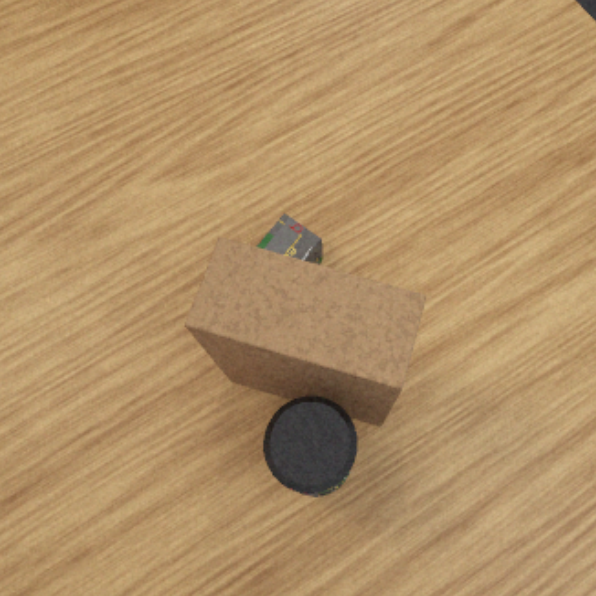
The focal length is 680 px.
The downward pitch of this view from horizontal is 73°.
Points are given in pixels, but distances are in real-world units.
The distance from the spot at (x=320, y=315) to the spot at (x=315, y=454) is 8.0 cm.
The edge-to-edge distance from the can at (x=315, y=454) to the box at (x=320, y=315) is 0.9 cm.
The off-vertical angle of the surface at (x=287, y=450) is 90°.
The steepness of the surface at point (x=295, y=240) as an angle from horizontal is 0°.
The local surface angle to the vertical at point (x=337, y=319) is 90°.
